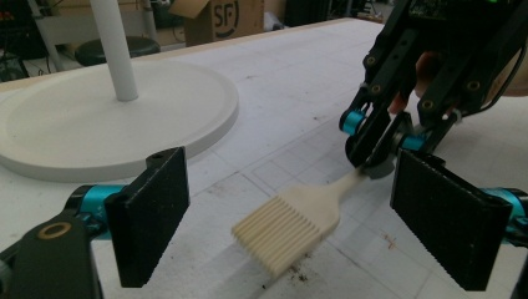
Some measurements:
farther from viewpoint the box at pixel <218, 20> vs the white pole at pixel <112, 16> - the box
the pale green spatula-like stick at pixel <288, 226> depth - 12.6 centimetres
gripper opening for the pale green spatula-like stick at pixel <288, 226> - 2.8 centimetres
